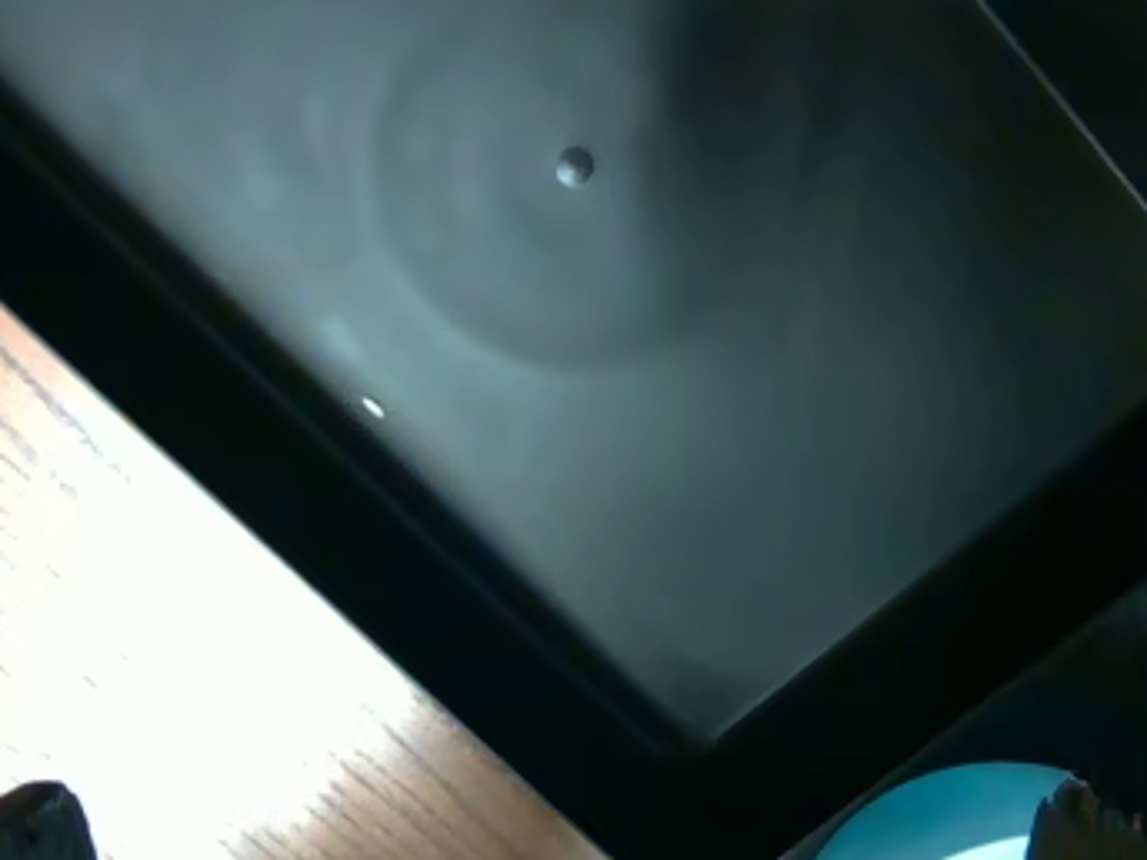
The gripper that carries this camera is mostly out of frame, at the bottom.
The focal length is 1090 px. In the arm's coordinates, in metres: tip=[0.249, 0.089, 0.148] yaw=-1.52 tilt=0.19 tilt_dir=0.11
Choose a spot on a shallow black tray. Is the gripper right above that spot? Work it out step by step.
Shallow black tray: at (715, 481)
Going straight down, the gripper lands at: (570, 414)
Offset right in the picture ≈ 0.033 m
Offset up in the picture ≈ -0.016 m
Picture right, in the arm's axes = (cos(yaw), sin(yaw)) = (cos(-1.52), sin(-1.52)) = (0.051, -0.999)
Picture up, in the arm's axes = (-sin(yaw), cos(yaw)) = (0.999, 0.051)
Move = offset right × picture right + offset up × picture up = 0.033 × (0.051, -0.999) + (-0.016) × (0.999, 0.051) = (-0.014, -0.034) m
Target = tip + move = (0.249, 0.089) + (-0.014, -0.034) = (0.235, 0.055) m
Distance to move = √((-0.014)² + (-0.034)²) = 0.037 m
Lined up (within 0.02 m)? 0.037 ≥ 0.02, so no
